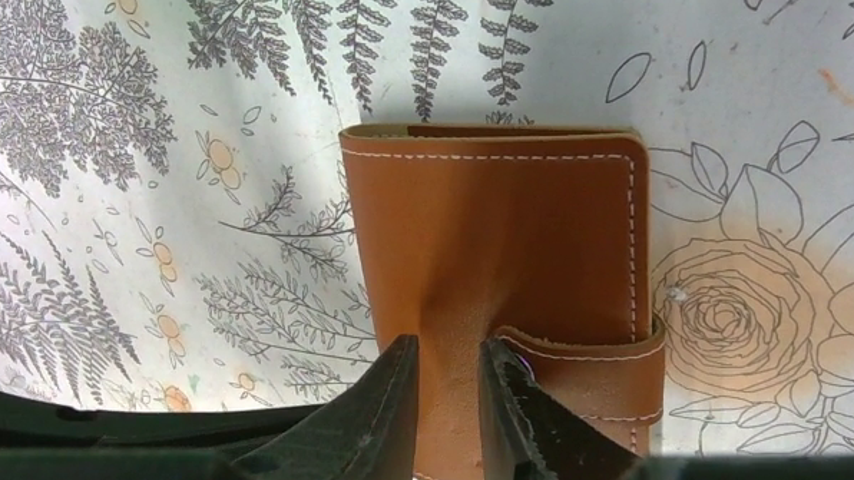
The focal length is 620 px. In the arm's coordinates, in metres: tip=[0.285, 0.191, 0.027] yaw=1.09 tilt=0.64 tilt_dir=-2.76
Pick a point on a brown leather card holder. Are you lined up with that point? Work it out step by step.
Brown leather card holder: pixel (502, 209)
Spot straight below the gripper: (457, 340)
Error right in the picture ≈ 0.011 m
Error up in the picture ≈ 0.036 m
Picture right, in the arm's axes = (cos(yaw), sin(yaw)) = (cos(1.09), sin(1.09)) = (0.462, 0.887)
Picture up, in the arm's axes = (-sin(yaw), cos(yaw)) = (-0.887, 0.462)
Move = error right * picture right + error up * picture up = 0.011 * (0.462, 0.887) + 0.036 * (-0.887, 0.462) = (-0.027, 0.026) m
New position = tip + move = (0.285, 0.191) + (-0.027, 0.026) = (0.258, 0.217) m
Length of the move = sqrt((-0.027)^2 + 0.026^2) = 0.037 m
Lined up (within 0.02 m)? 0.037 >= 0.02, so no
